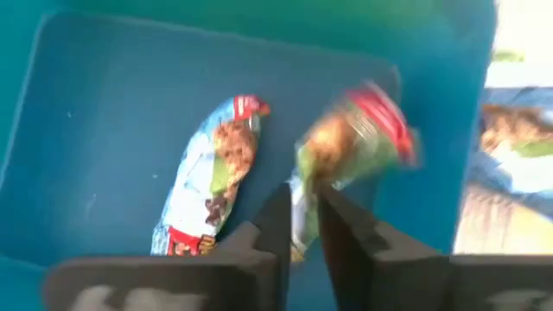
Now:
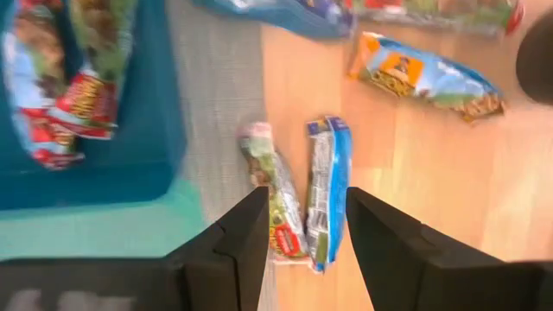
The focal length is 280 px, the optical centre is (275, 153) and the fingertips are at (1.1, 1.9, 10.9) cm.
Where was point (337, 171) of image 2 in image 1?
out of view
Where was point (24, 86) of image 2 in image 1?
[186, 202]
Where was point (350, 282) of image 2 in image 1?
out of view
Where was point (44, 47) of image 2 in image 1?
[234, 162]
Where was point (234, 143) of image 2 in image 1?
out of view
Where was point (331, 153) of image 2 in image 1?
out of view
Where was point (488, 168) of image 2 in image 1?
out of view
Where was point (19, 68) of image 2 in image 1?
[194, 180]
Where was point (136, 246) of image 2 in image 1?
out of view
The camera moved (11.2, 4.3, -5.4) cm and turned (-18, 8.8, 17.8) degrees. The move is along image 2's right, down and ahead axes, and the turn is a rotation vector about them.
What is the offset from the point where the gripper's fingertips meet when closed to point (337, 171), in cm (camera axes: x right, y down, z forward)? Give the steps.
Same point in image 1: out of view, so can't triangulate
Estimated depth: about 22.2 cm
Right of the camera = (x - centre x) * depth / focal length = (337 - 275) * 22.2 / 280 = 4.9 cm
Down from the camera = (y - centre y) * depth / focal length = (171 - 153) * 22.2 / 280 = 1.4 cm
From the fingertips = (right, down, depth) - fingertips = (4.9, 1.4, 22.2) - (1.1, 1.9, 10.9) = (3.8, -0.5, 11.3) cm
Would closing now pinch that exact spot? no
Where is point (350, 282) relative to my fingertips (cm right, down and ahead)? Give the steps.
Same point in image 1: out of view, so can't triangulate
Estimated depth: about 26.8 cm
Right of the camera = (x - centre x) * depth / focal length = (350 - 275) * 26.8 / 280 = 7.2 cm
Down from the camera = (y - centre y) * depth / focal length = (282 - 153) * 26.8 / 280 = 12.3 cm
From the fingertips = (right, down, depth) - fingertips = (7.2, 12.3, 26.8) - (1.1, 1.9, 10.9) = (6.1, 10.4, 15.9) cm
Would closing now pinch that exact spot? no
